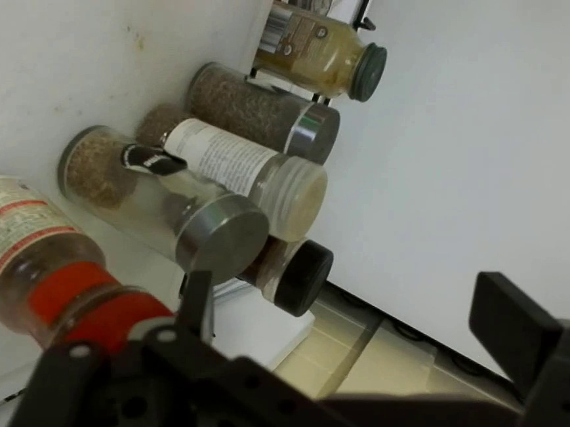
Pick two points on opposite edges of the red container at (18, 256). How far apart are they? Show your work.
True span ≈ 4.3 cm
Edges: (1, 323), (84, 233)
Span in the image = √((84 - 1)² + (323 - 233)²) = 122 px
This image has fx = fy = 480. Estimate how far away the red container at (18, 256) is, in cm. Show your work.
Distance = focal length × true span / span in the image = 480 × 4.3 / 122 = 16.9 cm
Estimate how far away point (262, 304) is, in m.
0.628
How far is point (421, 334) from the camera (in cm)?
75.5
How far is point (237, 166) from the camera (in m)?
0.248
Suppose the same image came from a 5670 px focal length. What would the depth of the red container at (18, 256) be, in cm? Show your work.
Distance = focal length × true span / span in the image = 5670 × 4.3 / 122 = 199.8 cm
